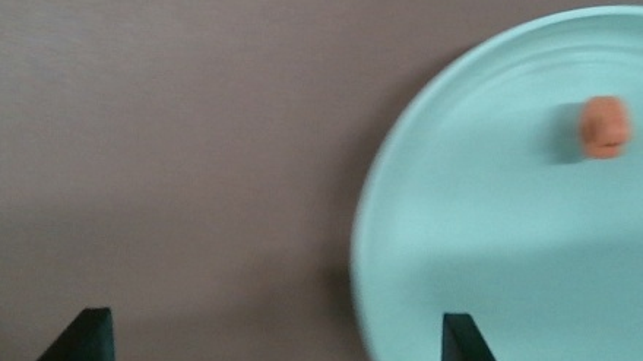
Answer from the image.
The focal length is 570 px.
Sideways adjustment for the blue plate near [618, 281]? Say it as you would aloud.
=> Right one hundred forty millimetres
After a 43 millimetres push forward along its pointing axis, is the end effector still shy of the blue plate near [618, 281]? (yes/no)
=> Yes
